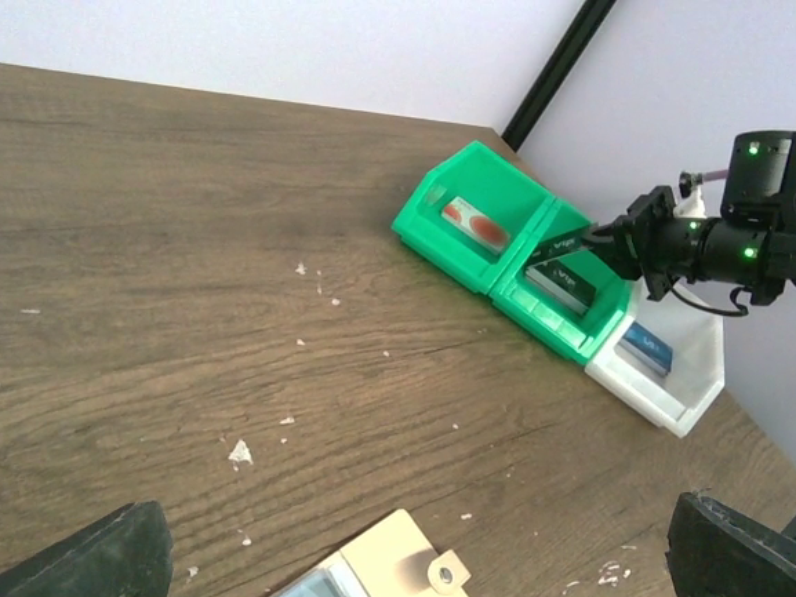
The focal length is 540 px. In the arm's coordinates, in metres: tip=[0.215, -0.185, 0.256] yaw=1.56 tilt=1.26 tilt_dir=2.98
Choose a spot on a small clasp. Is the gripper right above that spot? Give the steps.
Small clasp: pixel (443, 574)
Going straight down, the gripper lands: below the picture
Gap right in the picture: about 0.120 m
Gap up in the picture: about 0.091 m
Picture right, in the arm's axes = (cos(yaw), sin(yaw)) = (cos(1.56), sin(1.56)) = (0.011, 1.000)
Picture up, in the arm's axes = (-sin(yaw), cos(yaw)) = (-1.000, 0.011)
Move = gap right * picture right + gap up * picture up = 0.120 * (0.011, 1.000) + 0.091 * (-1.000, 0.011) = (-0.090, 0.121) m
Target = tip + move = (0.215, -0.185) + (-0.090, 0.121) = (0.125, -0.064) m
Length of the move = sqrt((-0.090)^2 + 0.121^2) = 0.151 m
Lined up (within 0.02 m)? 0.151 >= 0.02, so no
